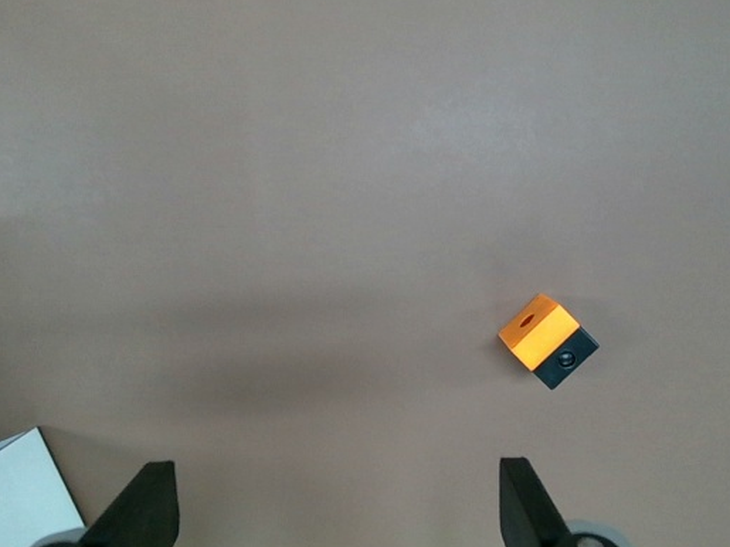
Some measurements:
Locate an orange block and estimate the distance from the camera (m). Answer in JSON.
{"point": [545, 339], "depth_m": 0.58}

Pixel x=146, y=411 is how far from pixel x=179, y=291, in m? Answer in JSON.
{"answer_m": 0.16}

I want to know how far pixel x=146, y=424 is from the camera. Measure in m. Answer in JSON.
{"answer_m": 0.69}

